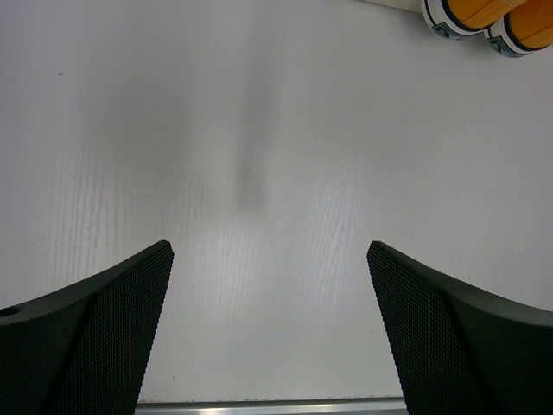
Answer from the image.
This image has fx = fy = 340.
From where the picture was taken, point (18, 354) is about 60 mm away.
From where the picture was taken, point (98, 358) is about 87 mm away.
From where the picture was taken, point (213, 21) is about 284 mm away.
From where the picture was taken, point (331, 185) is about 328 mm away.
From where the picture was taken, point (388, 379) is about 377 mm away.
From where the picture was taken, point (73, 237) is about 284 mm away.
